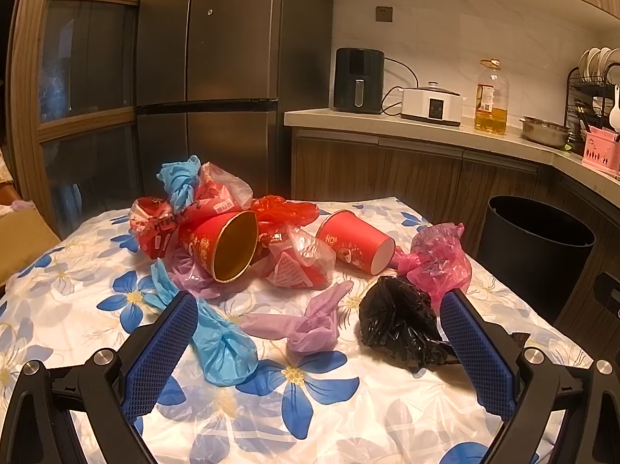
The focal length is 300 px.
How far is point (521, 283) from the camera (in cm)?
37.2
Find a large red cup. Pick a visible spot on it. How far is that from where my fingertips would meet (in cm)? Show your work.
Where the fingertips would meet: at (316, 290), depth: about 13.1 cm
Large red cup: at (358, 244), depth: about 35.7 cm
Ahead = object depth - fingertip depth = 35.7 - 13.1 = 22.6 cm
Right of the fingertips: about 5.0 cm
Down from the fingertips: about 0.3 cm
Distance = sqrt(ahead^2 + right^2 + down^2) = sqrt(22.6^2 + 5.0^2 + 0.3^2) = 23.1 cm
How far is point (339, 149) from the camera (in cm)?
102.8
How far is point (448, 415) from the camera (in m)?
0.188
